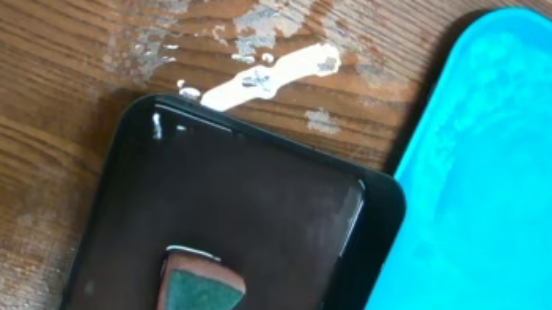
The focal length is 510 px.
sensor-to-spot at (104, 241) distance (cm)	31.3
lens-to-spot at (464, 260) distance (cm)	39.7
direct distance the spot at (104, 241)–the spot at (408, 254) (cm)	21.7
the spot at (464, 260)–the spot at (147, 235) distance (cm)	24.1
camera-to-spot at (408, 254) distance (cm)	38.1
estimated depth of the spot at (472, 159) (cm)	38.3
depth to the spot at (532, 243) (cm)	41.2
